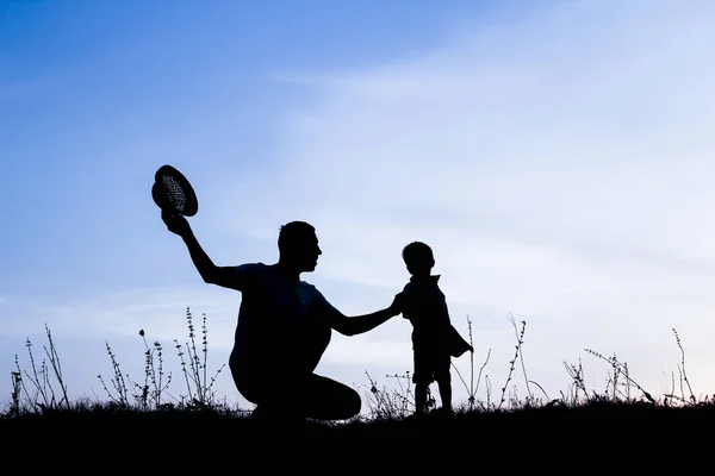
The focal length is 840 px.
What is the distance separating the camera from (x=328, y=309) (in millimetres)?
7207

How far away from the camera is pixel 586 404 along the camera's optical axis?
8.94 m

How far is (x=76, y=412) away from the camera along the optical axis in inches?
313

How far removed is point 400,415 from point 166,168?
369 centimetres

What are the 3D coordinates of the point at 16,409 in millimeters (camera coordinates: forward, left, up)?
(8117, 3304, -1667)

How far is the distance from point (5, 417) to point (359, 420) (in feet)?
11.0

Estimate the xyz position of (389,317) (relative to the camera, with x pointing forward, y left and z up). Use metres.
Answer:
(7.82, -0.29, -0.74)

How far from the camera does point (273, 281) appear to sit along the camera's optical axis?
6586 mm

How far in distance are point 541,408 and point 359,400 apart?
8.53 feet

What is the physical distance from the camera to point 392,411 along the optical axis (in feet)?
28.7

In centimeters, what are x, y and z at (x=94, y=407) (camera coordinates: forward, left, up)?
(836, 262, -169)

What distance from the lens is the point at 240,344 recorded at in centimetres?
649

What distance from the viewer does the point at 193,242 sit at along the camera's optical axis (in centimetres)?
611

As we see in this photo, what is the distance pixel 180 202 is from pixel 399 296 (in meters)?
2.56

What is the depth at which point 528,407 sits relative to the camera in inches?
346

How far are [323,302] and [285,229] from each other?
0.77 metres

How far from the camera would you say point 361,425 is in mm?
7965
